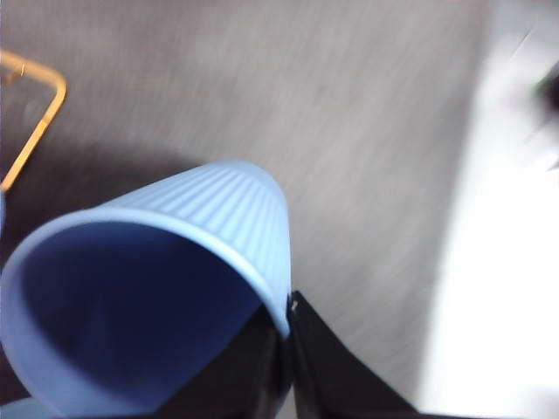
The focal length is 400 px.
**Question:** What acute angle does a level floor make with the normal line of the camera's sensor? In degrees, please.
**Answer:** 70°

